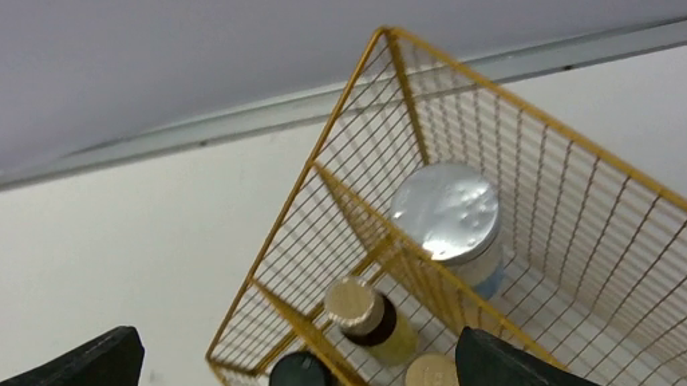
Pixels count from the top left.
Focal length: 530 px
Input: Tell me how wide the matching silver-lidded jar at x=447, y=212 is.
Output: 67 mm
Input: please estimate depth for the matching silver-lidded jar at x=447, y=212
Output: 277 mm
